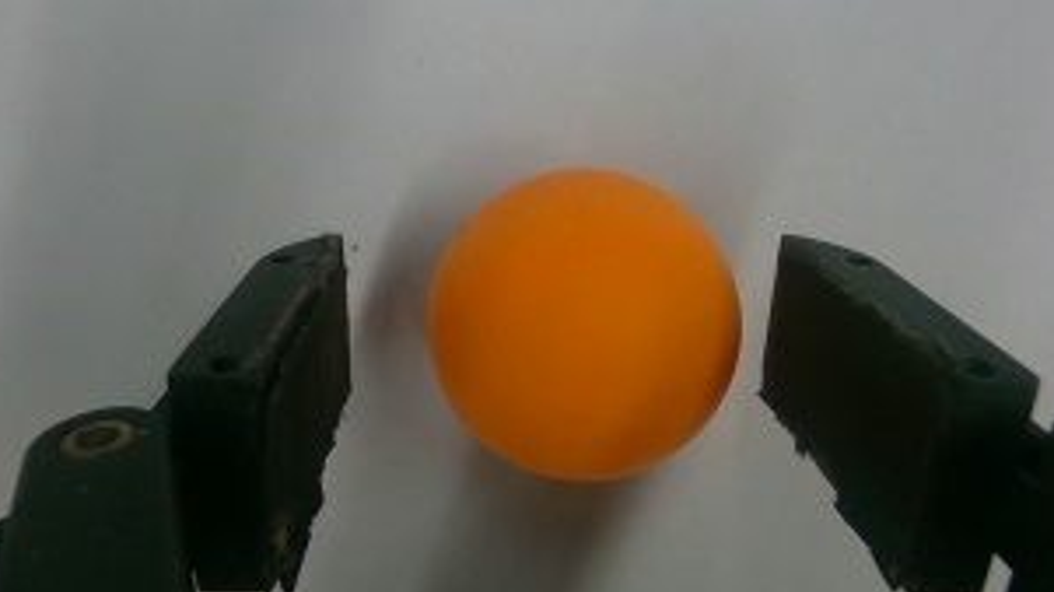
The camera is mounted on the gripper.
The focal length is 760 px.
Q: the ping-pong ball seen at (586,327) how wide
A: About 3.9 centimeters, judging by the image.
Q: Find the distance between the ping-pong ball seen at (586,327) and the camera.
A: The camera is 8.8 centimeters from the ping-pong ball seen at (586,327).
